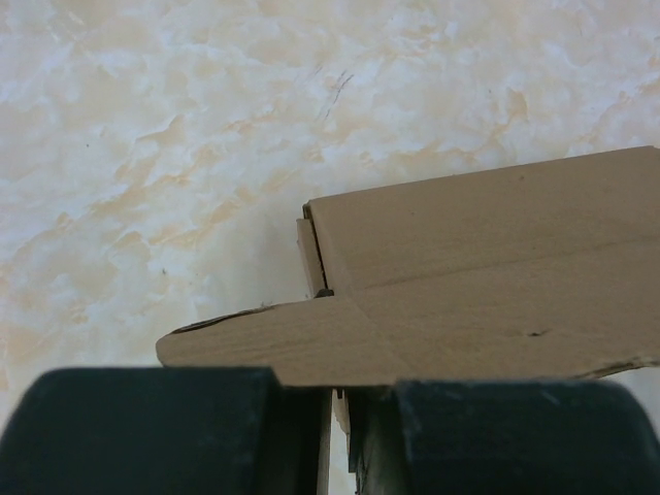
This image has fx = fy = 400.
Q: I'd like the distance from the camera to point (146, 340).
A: 20cm
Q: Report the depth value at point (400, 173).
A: 24cm
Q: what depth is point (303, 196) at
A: 23cm
